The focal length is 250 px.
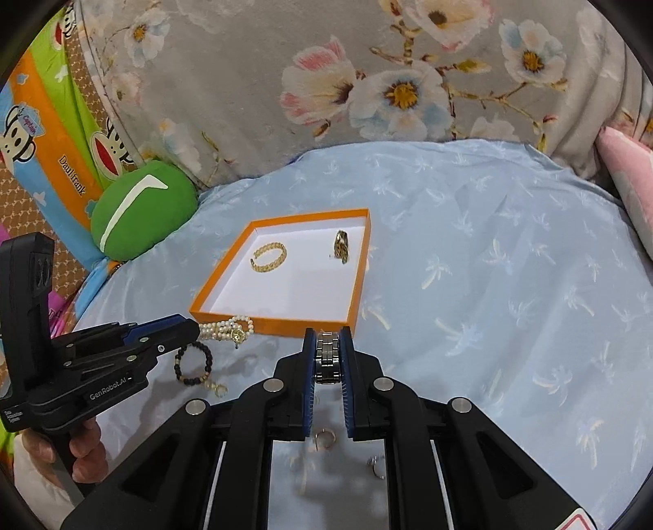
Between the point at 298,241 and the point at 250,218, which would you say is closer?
the point at 298,241

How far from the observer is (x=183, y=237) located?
1.733 ft

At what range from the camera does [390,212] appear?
15.41 inches

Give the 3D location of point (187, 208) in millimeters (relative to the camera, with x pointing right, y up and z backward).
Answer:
(-393, 184, -612)

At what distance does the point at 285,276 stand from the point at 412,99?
430 mm

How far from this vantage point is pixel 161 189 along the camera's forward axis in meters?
0.57

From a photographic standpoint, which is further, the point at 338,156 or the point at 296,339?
the point at 338,156

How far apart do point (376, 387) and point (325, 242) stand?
0.32 m

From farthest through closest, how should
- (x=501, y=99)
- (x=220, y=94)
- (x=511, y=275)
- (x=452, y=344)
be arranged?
(x=220, y=94) > (x=501, y=99) > (x=511, y=275) > (x=452, y=344)

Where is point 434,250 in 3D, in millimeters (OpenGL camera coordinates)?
(139, 32, -311)

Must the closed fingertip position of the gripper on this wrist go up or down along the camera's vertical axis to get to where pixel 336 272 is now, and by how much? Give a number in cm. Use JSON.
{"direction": "up", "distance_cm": 3.8}

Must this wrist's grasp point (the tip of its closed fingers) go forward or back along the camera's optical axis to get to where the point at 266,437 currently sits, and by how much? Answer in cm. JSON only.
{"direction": "back", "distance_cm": 7.6}

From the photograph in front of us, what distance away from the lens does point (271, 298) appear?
0.32m

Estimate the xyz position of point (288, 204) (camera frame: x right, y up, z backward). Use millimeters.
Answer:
(-79, 139, -490)

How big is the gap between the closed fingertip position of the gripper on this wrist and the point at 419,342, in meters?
0.13

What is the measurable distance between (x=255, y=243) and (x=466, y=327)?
0.35m

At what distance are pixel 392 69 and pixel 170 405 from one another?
640 mm

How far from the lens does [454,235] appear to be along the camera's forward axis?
31.9 cm

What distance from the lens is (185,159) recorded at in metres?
0.58

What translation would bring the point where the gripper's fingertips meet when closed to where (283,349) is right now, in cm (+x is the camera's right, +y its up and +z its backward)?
(-4.8, -4.3, -12.6)

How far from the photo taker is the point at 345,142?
53.1cm

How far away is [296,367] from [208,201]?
2.149ft

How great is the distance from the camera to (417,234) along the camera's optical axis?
1.115ft

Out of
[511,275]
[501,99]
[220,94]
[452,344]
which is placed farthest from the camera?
[220,94]

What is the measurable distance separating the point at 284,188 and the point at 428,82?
1.269ft

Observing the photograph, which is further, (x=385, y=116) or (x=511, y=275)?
(x=385, y=116)

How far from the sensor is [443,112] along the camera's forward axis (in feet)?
1.35
